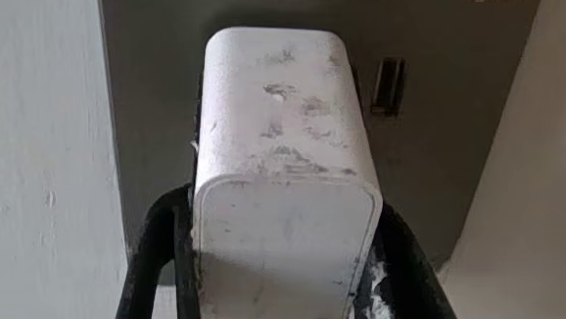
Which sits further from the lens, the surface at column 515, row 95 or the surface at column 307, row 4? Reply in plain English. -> Between the surface at column 307, row 4 and the surface at column 515, row 95, the object deeper in the scene is the surface at column 515, row 95.
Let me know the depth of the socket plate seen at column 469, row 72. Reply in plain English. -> Judging by eye, the socket plate seen at column 469, row 72 is 15.4 cm from the camera.
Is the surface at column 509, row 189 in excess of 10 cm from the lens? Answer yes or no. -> Yes.
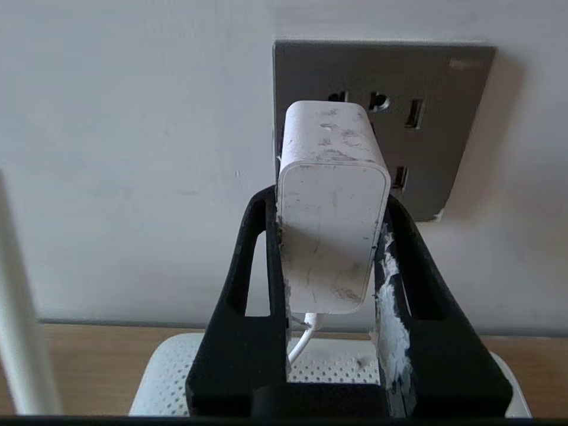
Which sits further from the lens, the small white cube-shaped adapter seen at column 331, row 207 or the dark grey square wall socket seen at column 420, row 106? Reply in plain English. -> Between the dark grey square wall socket seen at column 420, row 106 and the small white cube-shaped adapter seen at column 331, row 207, the object deeper in the scene is the dark grey square wall socket.
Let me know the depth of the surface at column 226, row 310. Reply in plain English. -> Judging by eye, the surface at column 226, row 310 is 8.5 cm from the camera.
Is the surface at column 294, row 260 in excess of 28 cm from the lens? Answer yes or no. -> No.
